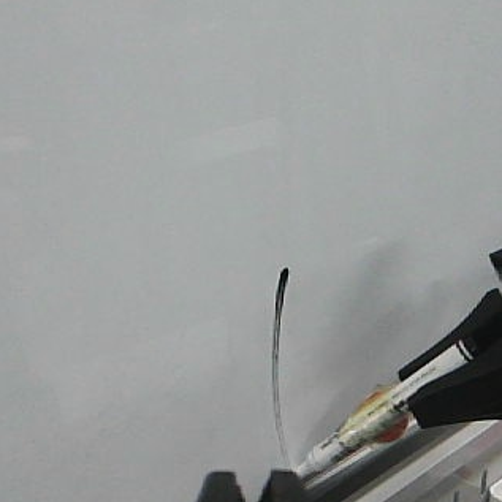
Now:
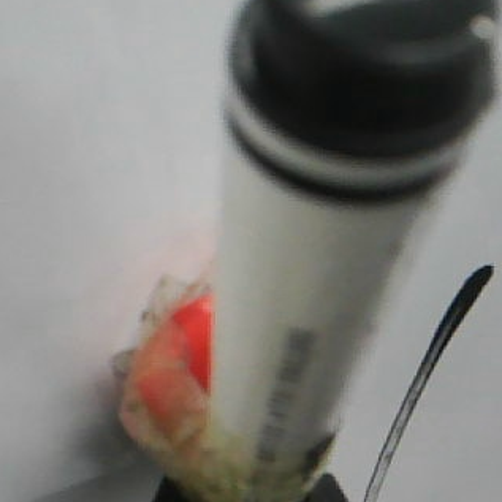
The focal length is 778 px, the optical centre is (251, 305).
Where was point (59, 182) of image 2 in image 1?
[159, 233]
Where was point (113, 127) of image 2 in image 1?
[170, 217]
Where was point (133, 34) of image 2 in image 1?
[172, 194]
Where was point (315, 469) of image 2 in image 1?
on the gripper
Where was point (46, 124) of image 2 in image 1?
[156, 218]
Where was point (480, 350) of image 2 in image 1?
[298, 300]
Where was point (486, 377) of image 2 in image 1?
[306, 315]
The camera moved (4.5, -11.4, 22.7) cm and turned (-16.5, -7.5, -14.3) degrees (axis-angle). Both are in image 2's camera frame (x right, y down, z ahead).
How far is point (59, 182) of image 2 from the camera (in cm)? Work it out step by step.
In image 1: (159, 233)
Lens distortion: small
With the camera's turn undone = (159, 233) rotated by (16.5, 7.5, 14.3) degrees = (309, -12)
Parallax in x = 309 − 59 = 250 px
Pixels from centre = 309 − 251 = 58 px
Depth = (focal length × move right − pixels from centre × move ahead) ÷ parallax = (778 × 4.5 − 58 × 22.7) ÷ 250 = (3501 − 1316.6) ÷ 250 = 2184.4 ÷ 250 = 8.7 cm
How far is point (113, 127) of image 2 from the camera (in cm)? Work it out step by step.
In image 1: (170, 217)
Lens distortion: small
With the camera's turn undone = (170, 217) rotated by (16.5, 7.5, 14.3) degrees = (325, -28)
Parallax in x = 325 − 113 = 212 px
Pixels from centre = 325 − 251 = 74 px
Depth = (focal length × move right − pixels from centre × move ahead) ÷ parallax = (778 × 4.5 − 74 × 22.7) ÷ 212 = (3501 − 1679.8) ÷ 212 = 1821.2 ÷ 212 = 8.6 cm
